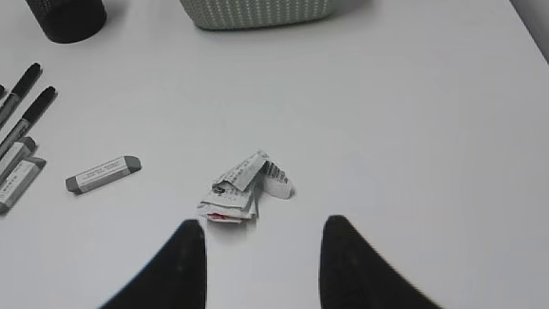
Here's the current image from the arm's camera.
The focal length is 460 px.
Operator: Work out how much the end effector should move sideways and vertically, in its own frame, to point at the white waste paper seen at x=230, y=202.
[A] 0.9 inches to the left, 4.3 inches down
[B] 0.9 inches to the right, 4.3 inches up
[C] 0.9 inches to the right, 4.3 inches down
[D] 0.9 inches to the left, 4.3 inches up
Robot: [A]
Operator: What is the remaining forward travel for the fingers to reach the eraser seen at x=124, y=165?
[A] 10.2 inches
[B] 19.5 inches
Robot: [A]
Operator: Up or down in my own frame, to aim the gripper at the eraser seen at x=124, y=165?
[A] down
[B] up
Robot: [A]
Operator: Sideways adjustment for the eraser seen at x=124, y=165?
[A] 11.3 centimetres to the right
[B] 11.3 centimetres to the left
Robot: [B]
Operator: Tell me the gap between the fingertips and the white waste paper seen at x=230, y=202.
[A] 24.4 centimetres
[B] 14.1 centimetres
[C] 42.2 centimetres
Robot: [A]
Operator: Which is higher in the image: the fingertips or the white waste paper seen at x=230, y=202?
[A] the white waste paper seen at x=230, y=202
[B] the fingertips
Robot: [A]
